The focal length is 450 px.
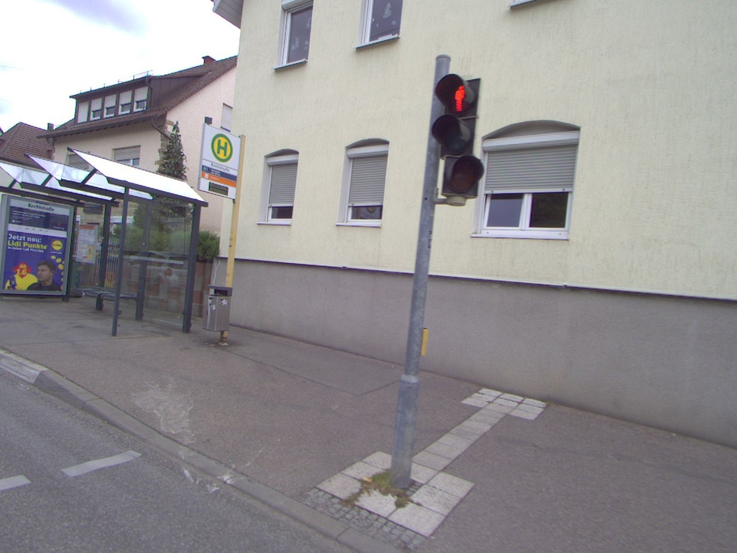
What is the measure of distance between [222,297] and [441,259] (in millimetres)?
3717

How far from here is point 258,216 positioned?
31.3ft

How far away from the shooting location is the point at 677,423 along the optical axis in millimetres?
5241

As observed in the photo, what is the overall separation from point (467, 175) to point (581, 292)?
3.35 metres

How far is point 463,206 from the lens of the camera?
11.1 feet

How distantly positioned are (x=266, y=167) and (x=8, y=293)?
6.04 metres

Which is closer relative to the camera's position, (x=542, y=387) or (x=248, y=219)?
(x=542, y=387)

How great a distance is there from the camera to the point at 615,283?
5742 mm

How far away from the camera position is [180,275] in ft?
35.7

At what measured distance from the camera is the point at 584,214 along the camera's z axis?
598 centimetres

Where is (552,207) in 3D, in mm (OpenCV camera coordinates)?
(4496, -1625, 11222)

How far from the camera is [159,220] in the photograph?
1712 centimetres

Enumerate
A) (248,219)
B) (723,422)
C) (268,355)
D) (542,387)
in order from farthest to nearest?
(248,219)
(268,355)
(542,387)
(723,422)

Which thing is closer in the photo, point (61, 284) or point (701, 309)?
point (701, 309)

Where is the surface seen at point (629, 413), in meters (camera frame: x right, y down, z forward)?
(3.15, 1.60, 5.52)

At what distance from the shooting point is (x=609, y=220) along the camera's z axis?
5.83 m

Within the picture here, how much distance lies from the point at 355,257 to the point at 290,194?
7.50ft

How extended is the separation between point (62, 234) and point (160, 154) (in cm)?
870

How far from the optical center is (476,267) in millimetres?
6761

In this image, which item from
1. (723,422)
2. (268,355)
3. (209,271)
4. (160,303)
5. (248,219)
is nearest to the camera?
(723,422)

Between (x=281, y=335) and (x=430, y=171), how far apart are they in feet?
20.2

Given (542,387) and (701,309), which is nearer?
(701,309)

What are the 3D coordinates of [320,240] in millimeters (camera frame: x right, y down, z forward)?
(-897, -644, 8525)
